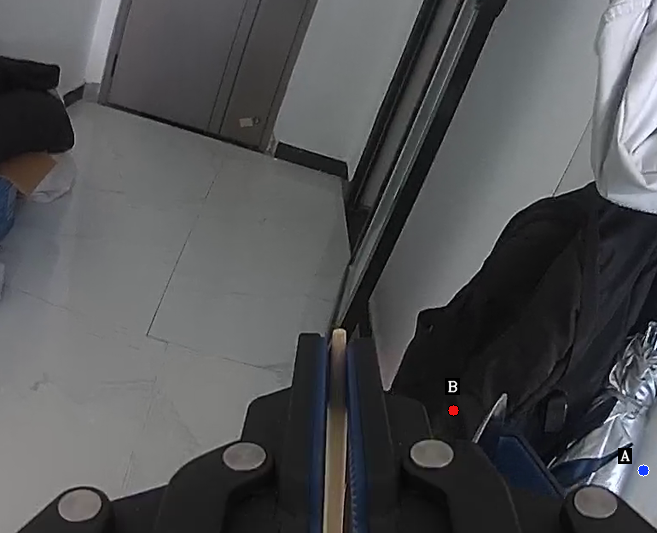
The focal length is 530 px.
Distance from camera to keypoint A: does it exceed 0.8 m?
No
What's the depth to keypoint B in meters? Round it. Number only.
0.5
